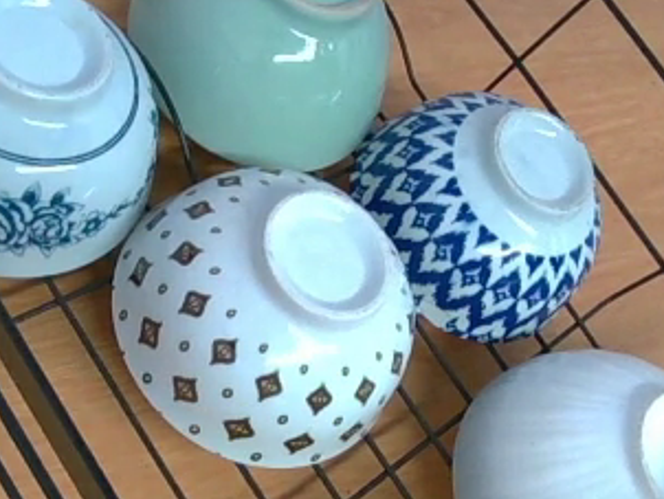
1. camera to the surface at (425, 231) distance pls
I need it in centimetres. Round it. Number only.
35
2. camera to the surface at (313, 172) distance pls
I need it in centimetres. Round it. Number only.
39
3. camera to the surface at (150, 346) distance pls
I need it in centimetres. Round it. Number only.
29
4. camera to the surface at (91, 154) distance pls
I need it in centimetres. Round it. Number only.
28
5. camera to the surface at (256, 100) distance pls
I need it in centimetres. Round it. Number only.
34
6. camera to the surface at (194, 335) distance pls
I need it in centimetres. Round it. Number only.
28
